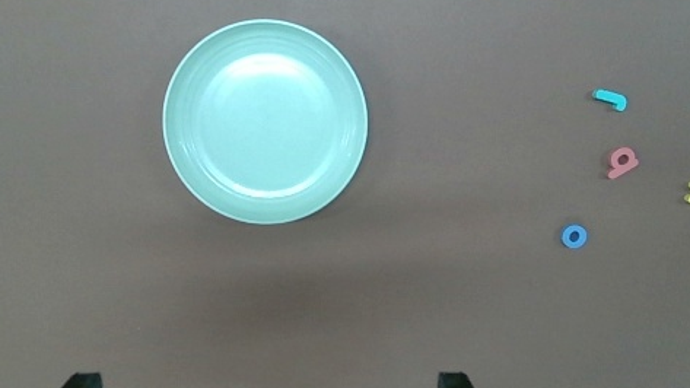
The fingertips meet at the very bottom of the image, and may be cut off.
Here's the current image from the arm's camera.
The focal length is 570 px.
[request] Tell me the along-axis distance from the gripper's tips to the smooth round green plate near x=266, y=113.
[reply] about 41 cm
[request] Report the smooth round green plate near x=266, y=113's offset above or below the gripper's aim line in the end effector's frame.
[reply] up 8 cm
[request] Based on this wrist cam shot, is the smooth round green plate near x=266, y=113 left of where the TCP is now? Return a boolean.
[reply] true
